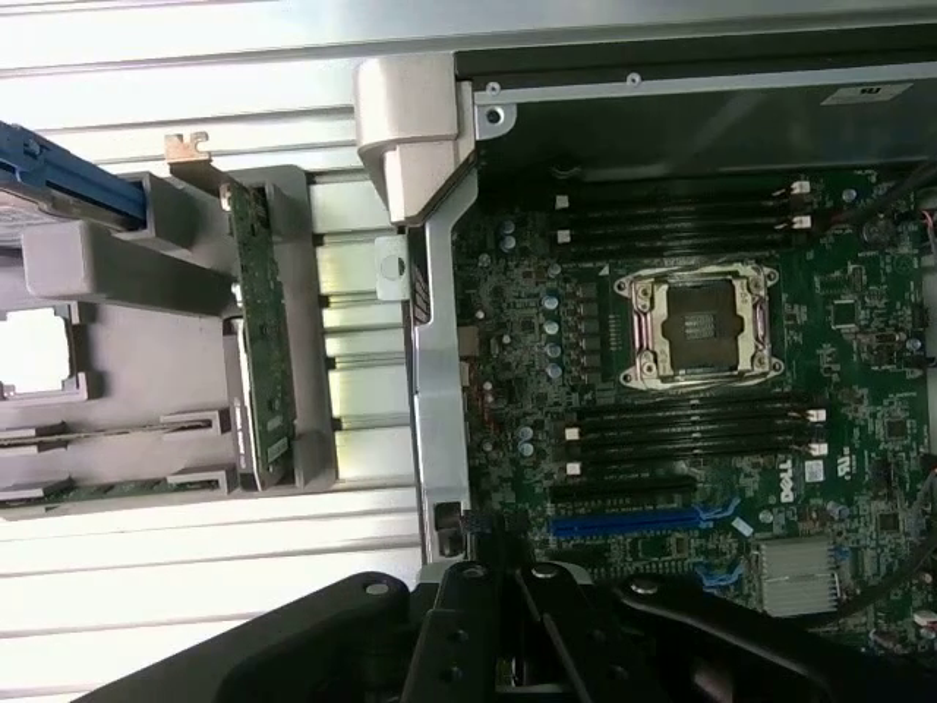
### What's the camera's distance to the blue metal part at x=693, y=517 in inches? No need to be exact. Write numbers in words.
fourteen inches

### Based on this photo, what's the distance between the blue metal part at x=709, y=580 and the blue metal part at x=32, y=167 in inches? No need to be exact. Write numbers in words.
sixteen inches

